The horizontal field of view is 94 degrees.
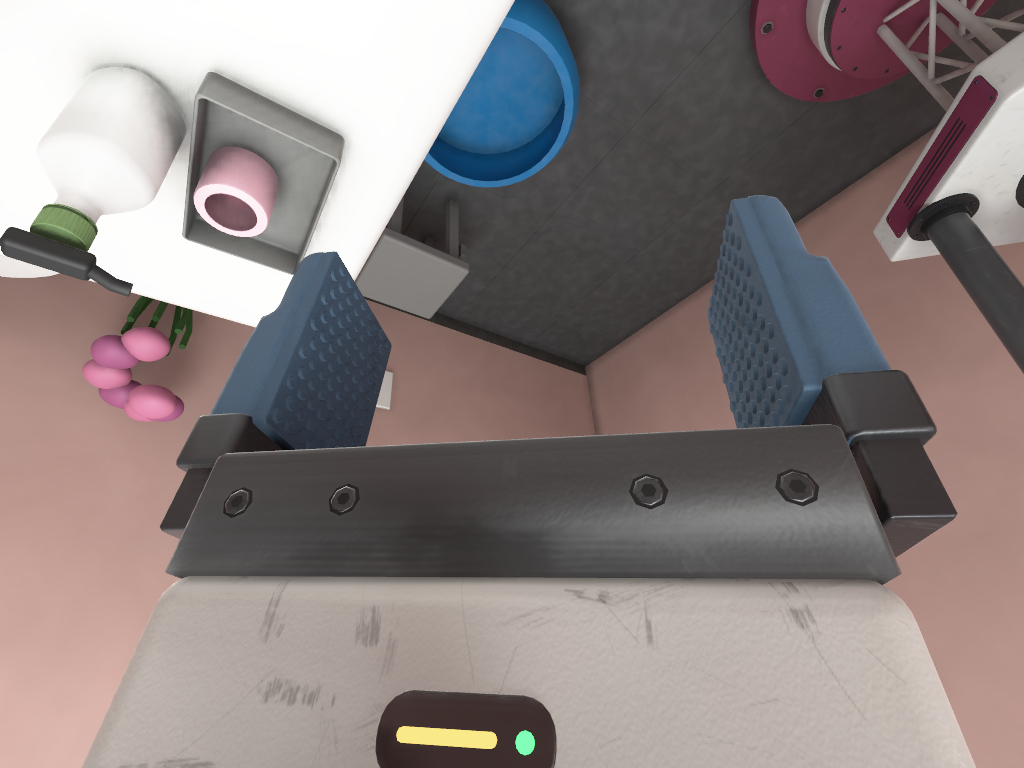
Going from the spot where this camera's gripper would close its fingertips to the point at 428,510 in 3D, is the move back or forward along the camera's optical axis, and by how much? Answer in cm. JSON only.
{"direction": "back", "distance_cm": 6.2}

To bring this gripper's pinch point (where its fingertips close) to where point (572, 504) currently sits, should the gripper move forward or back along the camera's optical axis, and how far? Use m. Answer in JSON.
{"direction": "back", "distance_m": 0.066}

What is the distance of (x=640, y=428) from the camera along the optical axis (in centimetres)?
201.5

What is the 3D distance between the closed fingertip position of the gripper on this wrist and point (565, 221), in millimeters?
1575

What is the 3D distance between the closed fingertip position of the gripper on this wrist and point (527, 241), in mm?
1617

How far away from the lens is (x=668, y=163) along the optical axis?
1433 millimetres

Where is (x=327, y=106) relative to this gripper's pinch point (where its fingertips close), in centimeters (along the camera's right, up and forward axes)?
(-16.4, 21.2, 27.9)

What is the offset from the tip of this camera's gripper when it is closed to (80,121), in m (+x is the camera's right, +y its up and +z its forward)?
(-0.308, 0.158, 0.205)

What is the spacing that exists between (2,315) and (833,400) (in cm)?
168.7

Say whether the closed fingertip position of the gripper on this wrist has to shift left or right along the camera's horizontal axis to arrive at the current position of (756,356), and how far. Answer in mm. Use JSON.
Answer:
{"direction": "right", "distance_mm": 43}

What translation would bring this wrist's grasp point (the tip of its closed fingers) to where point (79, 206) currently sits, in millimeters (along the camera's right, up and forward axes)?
(-302, 95, 197)

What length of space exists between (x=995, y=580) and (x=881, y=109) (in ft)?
4.04

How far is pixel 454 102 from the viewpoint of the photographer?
423 mm

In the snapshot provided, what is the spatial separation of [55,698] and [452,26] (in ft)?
4.46

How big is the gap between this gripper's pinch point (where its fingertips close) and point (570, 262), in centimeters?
171.2

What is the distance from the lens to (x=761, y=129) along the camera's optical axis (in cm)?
135.4

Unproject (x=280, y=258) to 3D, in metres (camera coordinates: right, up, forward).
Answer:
(-0.258, 0.140, 0.530)

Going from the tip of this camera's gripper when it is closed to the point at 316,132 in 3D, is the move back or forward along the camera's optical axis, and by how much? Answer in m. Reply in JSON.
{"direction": "forward", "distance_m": 0.283}

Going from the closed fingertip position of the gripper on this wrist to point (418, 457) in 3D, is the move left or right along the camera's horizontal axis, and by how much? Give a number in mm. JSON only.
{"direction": "left", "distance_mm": 19}

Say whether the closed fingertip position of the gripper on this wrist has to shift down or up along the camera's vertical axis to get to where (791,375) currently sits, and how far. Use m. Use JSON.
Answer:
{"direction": "down", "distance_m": 0.025}
